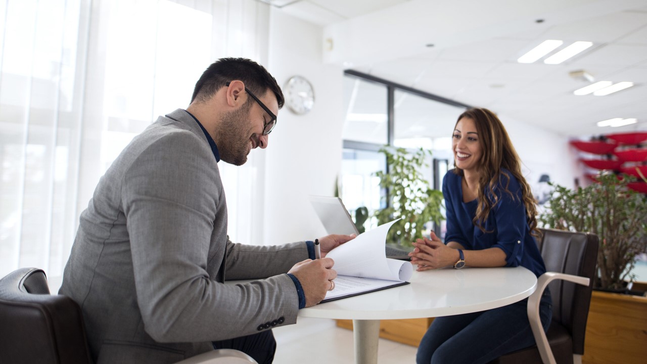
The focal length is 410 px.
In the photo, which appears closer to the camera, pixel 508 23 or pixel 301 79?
pixel 508 23

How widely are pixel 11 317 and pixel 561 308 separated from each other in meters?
1.96

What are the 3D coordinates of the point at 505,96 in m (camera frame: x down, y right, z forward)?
(-1.38, 2.95, 6.71)

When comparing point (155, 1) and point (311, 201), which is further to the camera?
point (155, 1)

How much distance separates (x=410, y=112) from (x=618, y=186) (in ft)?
13.1

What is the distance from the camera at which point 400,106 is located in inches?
250

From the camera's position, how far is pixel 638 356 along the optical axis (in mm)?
2365

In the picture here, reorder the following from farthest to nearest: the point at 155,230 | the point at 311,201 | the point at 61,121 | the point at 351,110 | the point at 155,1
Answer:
the point at 351,110 > the point at 155,1 > the point at 61,121 > the point at 311,201 > the point at 155,230

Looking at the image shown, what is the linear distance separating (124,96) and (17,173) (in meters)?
0.79

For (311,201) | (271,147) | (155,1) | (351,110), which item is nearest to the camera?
(311,201)

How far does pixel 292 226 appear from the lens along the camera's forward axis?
3.96 meters

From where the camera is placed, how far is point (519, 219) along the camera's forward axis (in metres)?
1.69

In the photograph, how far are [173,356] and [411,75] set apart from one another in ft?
16.4

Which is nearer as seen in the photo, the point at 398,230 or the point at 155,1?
the point at 155,1

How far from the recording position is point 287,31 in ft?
12.9

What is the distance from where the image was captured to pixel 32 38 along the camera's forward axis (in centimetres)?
237

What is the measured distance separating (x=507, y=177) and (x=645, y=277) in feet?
24.8

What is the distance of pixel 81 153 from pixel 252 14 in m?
1.89

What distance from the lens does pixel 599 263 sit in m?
2.83

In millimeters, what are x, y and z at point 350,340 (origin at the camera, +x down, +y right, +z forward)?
(1326, 221, 3443)

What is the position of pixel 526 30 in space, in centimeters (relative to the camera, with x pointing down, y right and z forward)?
(-144, 193, 393)

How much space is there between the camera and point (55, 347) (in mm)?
748

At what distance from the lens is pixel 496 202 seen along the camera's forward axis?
1.72m
